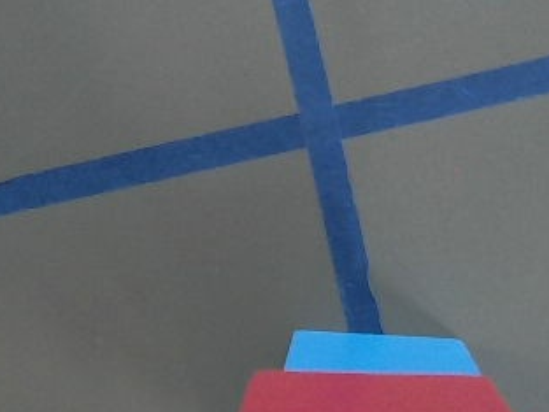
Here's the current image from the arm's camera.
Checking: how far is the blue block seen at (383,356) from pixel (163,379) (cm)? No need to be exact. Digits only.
7
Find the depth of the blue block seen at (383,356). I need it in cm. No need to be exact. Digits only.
21
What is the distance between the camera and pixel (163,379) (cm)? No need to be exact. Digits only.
24
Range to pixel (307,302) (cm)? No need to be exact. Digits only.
23
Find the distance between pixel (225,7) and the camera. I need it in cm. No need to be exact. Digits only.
23
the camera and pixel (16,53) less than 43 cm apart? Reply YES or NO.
YES.
